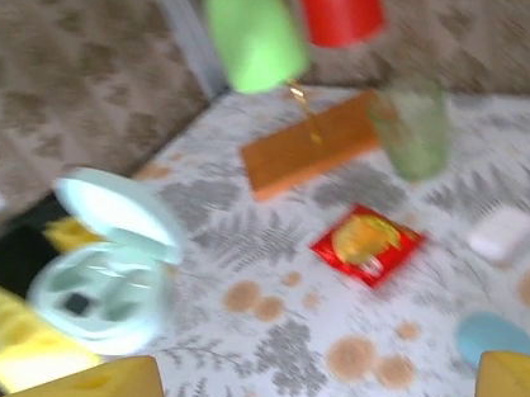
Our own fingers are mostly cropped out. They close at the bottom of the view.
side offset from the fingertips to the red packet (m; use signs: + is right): 0.052
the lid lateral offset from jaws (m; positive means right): -0.080
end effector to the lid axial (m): 0.106
